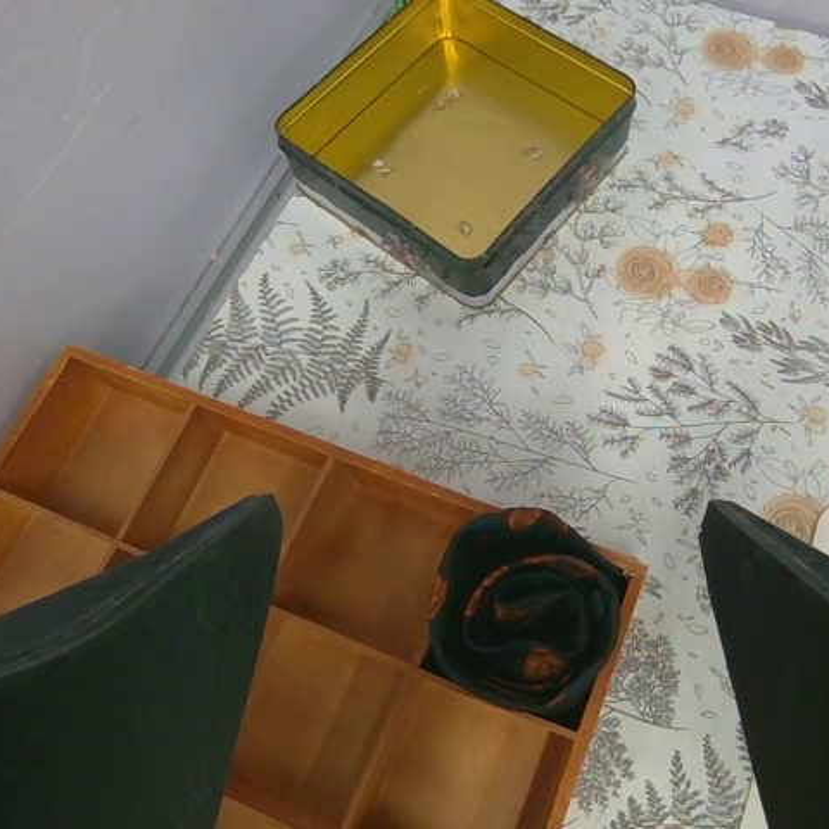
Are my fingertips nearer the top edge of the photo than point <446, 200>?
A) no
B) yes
A
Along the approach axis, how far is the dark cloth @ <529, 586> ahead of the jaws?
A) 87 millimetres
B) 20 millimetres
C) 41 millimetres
A
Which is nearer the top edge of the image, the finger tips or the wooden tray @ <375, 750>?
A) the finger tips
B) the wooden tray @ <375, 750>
A
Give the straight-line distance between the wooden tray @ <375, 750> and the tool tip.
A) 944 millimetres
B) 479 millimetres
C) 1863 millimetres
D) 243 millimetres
D
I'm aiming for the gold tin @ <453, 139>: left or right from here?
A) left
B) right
A
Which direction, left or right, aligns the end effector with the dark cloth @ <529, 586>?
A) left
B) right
B
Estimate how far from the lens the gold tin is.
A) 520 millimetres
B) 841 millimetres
A
